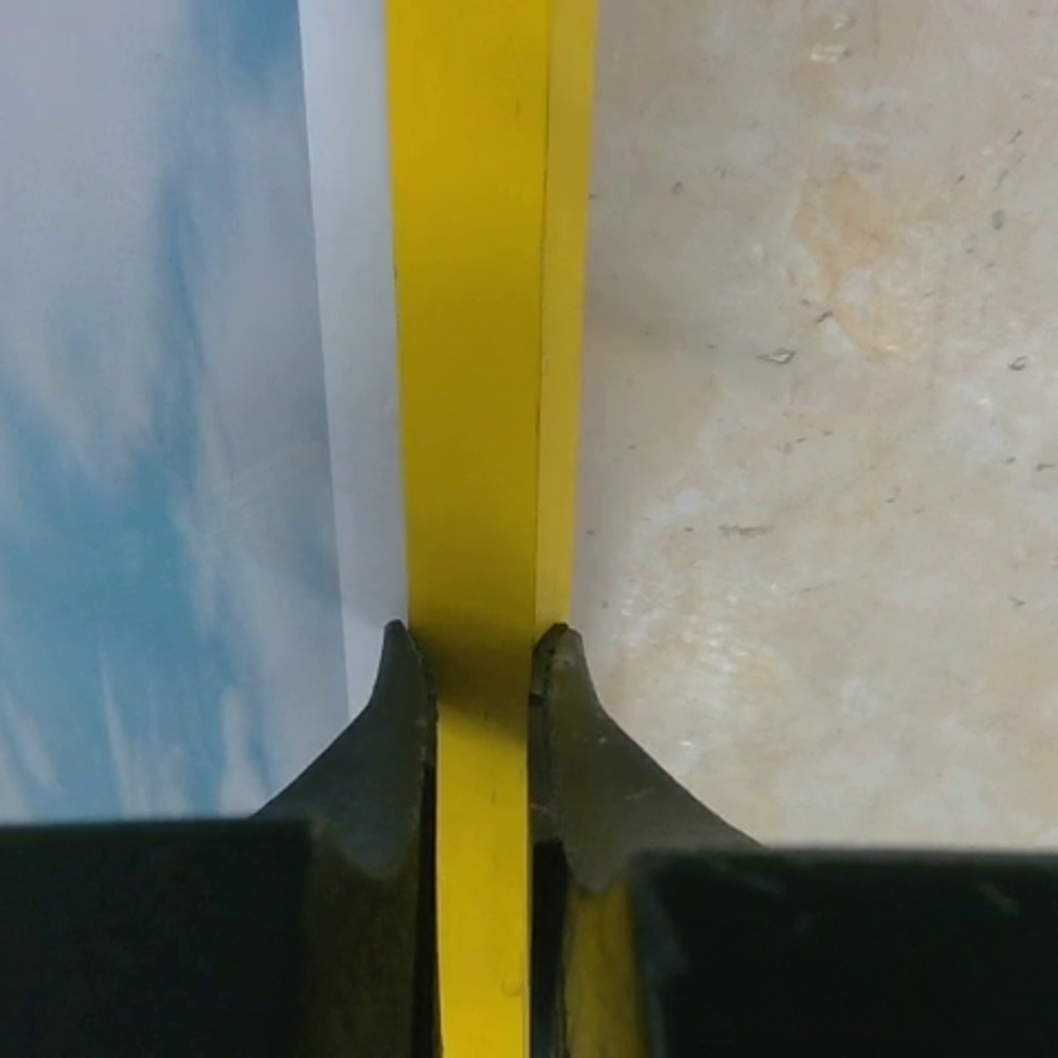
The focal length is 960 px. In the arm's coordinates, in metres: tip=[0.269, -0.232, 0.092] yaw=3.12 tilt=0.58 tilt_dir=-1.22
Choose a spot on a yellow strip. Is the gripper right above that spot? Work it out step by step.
Yellow strip: at (490, 60)
Where the gripper would land: (496, 652)
Gap right in the picture ≈ 0.005 m
Gap up in the picture ≈ 0.081 m
Picture right, in the arm's axes = (cos(yaw), sin(yaw)) = (cos(3.12), sin(3.12)) = (-1.000, 0.022)
Picture up, in the arm's axes = (-sin(yaw), cos(yaw)) = (-0.022, -1.000)
Move = gap right × picture right + gap up × picture up = 0.005 × (-1.000, 0.022) + 0.081 × (-0.022, -1.000) = (-0.007, -0.081) m
New position = tip + move = (0.269, -0.232) + (-0.007, -0.081) = (0.262, -0.313) m
Distance to move = √((-0.007)² + (-0.081)²) = 0.081 m
Lined up (within 0.02 m)? 0.081 ≥ 0.02, so no
